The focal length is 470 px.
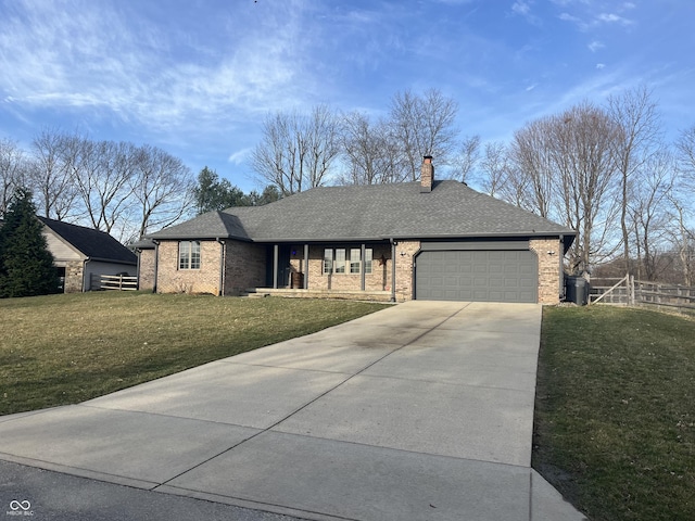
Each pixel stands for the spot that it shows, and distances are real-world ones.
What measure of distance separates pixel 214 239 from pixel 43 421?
17.1 meters

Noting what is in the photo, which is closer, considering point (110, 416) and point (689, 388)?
point (110, 416)

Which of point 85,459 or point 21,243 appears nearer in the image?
point 85,459

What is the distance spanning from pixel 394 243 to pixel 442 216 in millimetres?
2569

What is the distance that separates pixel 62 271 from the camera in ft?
97.6

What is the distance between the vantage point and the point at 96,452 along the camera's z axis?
4160 mm

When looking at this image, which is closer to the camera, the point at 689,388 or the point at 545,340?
the point at 689,388

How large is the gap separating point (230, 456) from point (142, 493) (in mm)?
841

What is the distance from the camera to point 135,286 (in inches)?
1123

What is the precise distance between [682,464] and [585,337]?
687 centimetres

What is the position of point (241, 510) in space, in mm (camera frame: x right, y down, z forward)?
(-711, 1680, 3146)

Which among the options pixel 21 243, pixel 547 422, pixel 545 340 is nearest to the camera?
pixel 547 422

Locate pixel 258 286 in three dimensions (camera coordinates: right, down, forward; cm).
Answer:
(-448, 129, 2375)

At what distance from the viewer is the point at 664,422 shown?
5043 mm

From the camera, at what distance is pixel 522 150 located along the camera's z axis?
35531mm

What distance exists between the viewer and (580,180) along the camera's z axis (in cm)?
3269

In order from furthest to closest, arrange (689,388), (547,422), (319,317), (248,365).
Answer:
(319,317) > (248,365) > (689,388) > (547,422)

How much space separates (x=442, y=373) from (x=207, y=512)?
4596mm

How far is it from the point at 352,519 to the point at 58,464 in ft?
8.44

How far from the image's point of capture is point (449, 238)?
18922 millimetres

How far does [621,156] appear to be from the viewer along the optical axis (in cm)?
3198

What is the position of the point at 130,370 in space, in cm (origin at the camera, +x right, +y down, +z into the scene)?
(-348, 177, 753)

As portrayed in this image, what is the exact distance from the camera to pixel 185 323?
12.9 m
